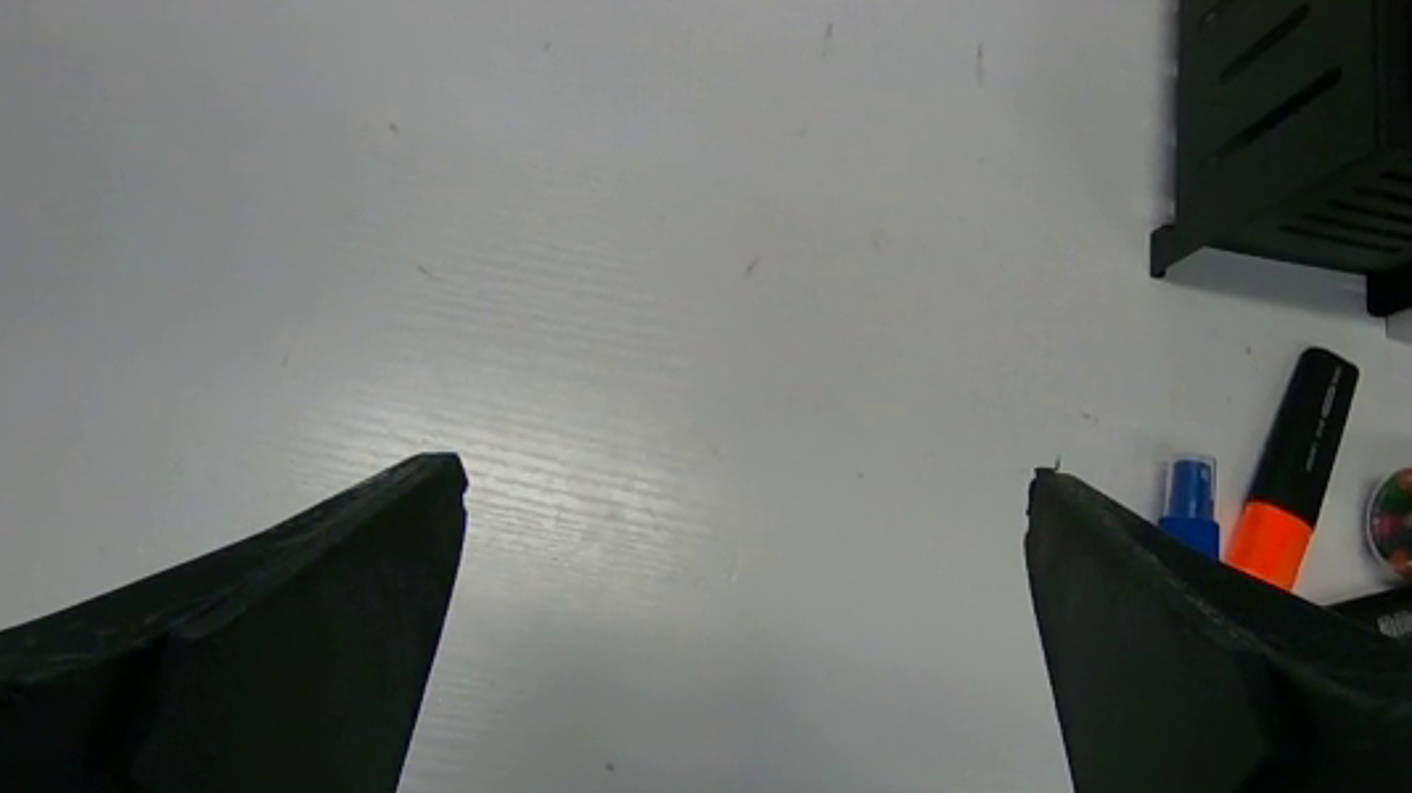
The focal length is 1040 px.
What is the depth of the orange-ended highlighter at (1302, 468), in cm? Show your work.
True span ~ 2.6 cm
Edge pixels: (1262, 455), (1328, 477)
Span in pixels = sqrt((1328 - 1262)**2 + (477 - 455)**2) = 70 px
Depth = focal length * true span / span in pixels = 1040 * 2.6 / 70 = 38.6 cm
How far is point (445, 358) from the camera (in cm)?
36.5
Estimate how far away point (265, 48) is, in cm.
37.7
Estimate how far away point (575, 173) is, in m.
0.39
